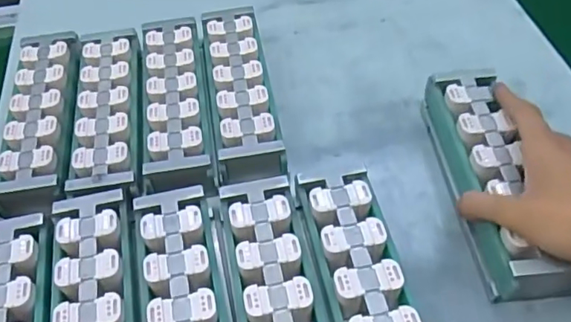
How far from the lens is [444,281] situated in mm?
397

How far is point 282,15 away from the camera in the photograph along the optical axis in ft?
1.947

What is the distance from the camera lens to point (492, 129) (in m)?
0.428

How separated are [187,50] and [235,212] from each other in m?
0.190

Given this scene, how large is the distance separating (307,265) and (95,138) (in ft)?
0.671

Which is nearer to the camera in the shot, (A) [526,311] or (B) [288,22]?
(A) [526,311]

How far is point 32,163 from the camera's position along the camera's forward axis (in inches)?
16.45

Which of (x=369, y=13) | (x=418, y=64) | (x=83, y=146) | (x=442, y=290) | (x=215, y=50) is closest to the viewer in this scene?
(x=442, y=290)

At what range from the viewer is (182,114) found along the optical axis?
0.445 metres

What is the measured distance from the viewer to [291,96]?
51.3 centimetres

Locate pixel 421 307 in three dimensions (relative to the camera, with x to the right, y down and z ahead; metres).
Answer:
(0.096, 0.104, 0.386)

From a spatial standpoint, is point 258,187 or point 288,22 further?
point 288,22

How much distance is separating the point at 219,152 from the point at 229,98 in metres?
0.058

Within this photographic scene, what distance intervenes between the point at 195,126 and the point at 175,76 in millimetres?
66

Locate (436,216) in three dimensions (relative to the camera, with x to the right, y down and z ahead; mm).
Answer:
(120, 44, 433)

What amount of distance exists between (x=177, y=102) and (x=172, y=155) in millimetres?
57

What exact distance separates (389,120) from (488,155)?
0.105 metres

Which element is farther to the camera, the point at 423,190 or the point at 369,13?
the point at 369,13

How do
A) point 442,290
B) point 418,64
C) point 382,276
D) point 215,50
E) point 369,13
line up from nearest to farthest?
point 382,276, point 442,290, point 215,50, point 418,64, point 369,13

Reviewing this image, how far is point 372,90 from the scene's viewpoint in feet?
1.712

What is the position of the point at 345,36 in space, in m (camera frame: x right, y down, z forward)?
(0.064, -0.135, 0.575)

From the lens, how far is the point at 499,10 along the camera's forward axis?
58.2 centimetres

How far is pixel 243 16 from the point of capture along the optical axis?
52.4cm
